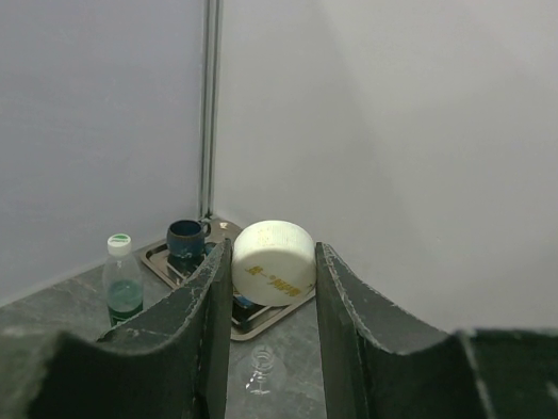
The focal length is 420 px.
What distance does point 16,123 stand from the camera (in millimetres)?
717

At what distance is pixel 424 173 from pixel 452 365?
0.733m

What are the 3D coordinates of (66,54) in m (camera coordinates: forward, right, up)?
(0.732, -0.380, 0.276)

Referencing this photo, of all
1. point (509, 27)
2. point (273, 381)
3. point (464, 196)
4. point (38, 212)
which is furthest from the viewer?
point (38, 212)

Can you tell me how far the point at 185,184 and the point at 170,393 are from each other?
1.047 m

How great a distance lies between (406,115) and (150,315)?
2.295 ft

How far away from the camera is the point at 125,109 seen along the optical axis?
2.831ft

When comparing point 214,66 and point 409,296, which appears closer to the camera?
point 409,296

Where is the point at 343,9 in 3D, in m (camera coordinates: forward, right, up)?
(0.729, 0.115, 0.358)

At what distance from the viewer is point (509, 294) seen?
690mm

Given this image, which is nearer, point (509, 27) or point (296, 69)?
point (509, 27)

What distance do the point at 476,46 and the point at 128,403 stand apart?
27.42 inches

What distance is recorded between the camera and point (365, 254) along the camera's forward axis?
0.859 m

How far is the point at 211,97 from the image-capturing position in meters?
0.998

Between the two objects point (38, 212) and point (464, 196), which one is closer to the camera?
point (464, 196)

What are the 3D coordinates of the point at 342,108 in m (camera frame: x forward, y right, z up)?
(0.793, 0.122, 0.194)

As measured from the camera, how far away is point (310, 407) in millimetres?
647

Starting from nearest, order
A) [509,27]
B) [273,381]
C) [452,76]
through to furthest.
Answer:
[273,381]
[509,27]
[452,76]

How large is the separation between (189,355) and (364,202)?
30.58 inches

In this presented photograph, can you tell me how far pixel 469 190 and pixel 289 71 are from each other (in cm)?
42.0

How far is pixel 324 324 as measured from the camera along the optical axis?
0.111m

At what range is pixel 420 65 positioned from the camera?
674 mm

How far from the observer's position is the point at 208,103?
3.292 ft
